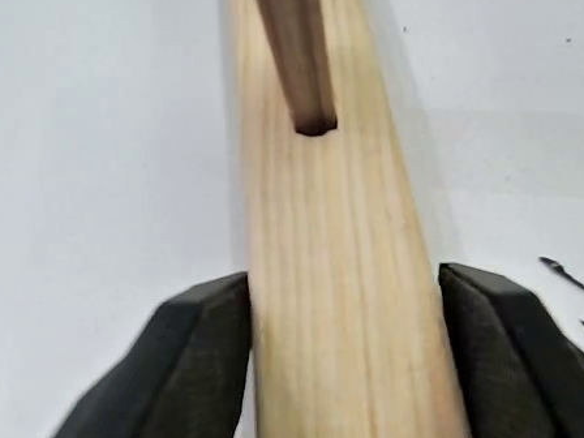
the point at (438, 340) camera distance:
3.0 inches.
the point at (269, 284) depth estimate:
3.5 inches.
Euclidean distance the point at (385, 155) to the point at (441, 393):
2.3 inches.
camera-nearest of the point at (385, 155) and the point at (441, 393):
The point at (441, 393).
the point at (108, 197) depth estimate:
5.1 inches.
